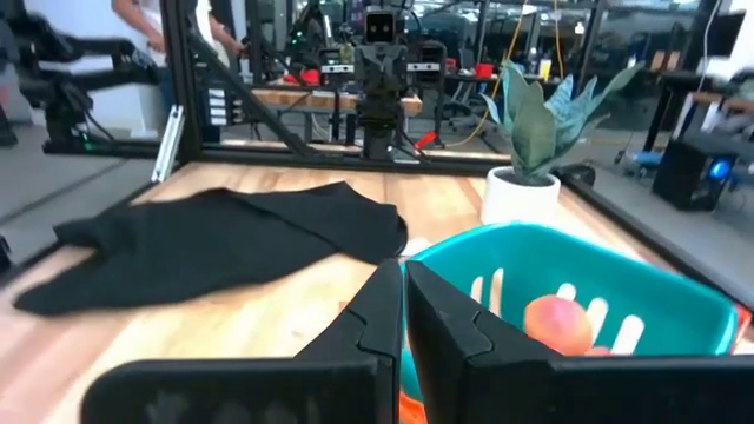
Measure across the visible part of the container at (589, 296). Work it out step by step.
Actual size: about 18.7 cm
Edge pixels: (431, 245), (732, 345)
Size in the image = sqrt((732 - 431)^2 + (345 - 245)^2) = 317 px
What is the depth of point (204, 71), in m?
0.683
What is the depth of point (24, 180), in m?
2.696
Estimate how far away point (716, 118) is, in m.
3.144
